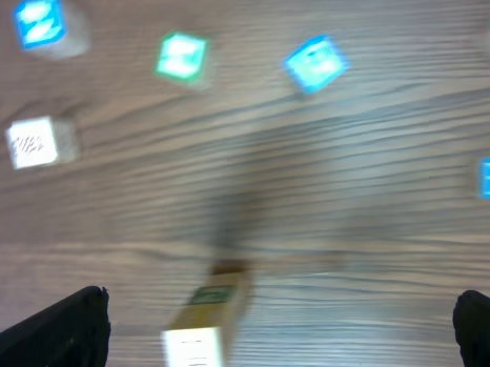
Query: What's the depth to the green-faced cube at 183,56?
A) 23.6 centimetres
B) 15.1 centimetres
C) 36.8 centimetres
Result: A
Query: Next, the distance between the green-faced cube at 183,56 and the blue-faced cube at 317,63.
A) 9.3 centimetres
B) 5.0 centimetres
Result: A
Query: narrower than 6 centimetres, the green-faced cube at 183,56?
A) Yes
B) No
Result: A
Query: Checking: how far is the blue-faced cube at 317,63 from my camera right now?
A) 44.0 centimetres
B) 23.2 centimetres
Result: B
